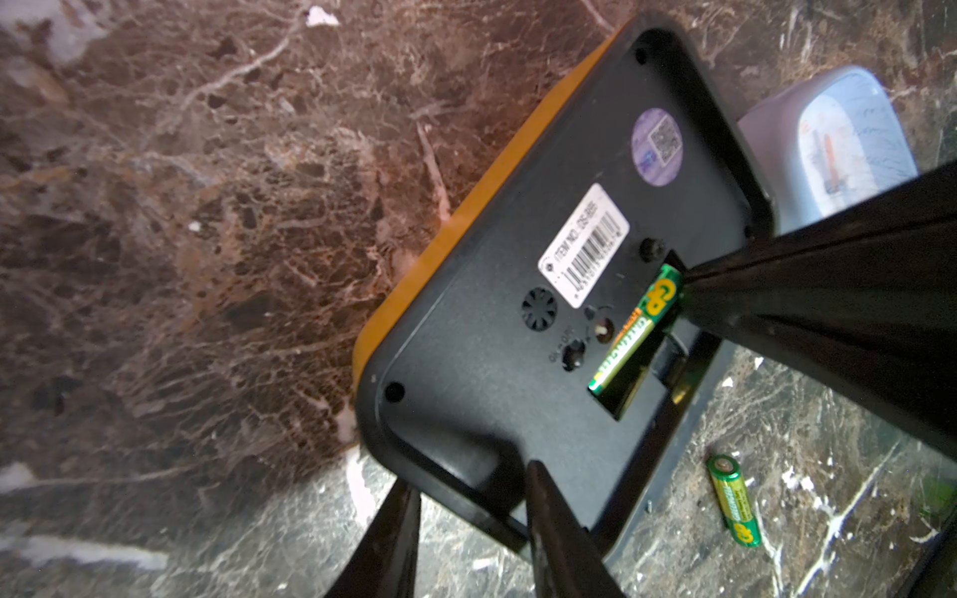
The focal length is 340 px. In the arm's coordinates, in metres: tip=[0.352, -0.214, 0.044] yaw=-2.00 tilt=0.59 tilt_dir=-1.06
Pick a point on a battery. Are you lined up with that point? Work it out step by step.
Battery: pixel (722, 466)
Going straight down, the gripper lands at: (469, 480)
Offset right in the picture ~ 0.152 m
Offset up in the picture ~ -0.036 m (measured in the arm's xy plane; from this camera angle, the point appears above the landing spot)
Picture right, in the arm's axes = (cos(yaw), sin(yaw)) = (cos(-2.00), sin(-2.00)) = (-0.416, -0.909)
Picture up, in the arm's axes = (-sin(yaw), cos(yaw)) = (0.909, -0.416)
Move = offset right * picture right + offset up * picture up = 0.152 * (-0.416, -0.909) + (-0.036) * (0.909, -0.416) = (-0.096, -0.123) m
Goal = tip + move = (0.352, -0.214) + (-0.096, -0.123) = (0.256, -0.337) m
Length of the move = sqrt((-0.096)**2 + (-0.123)**2) = 0.156 m
Lined up (within 0.02 m)? 0.156 >= 0.02, so no
